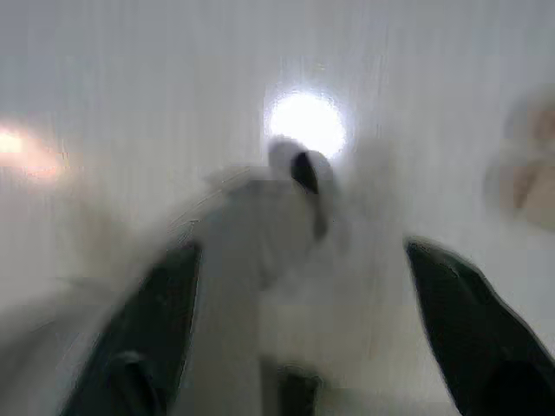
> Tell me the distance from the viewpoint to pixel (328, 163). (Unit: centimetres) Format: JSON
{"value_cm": 57.3}
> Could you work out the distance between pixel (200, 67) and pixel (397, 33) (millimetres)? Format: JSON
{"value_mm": 312}
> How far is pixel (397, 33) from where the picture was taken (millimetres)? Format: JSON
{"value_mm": 534}
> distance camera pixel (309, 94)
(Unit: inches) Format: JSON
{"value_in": 22.1}
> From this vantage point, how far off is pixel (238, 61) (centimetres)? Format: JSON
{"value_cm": 56.3}
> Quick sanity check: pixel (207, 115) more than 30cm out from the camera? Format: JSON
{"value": true}
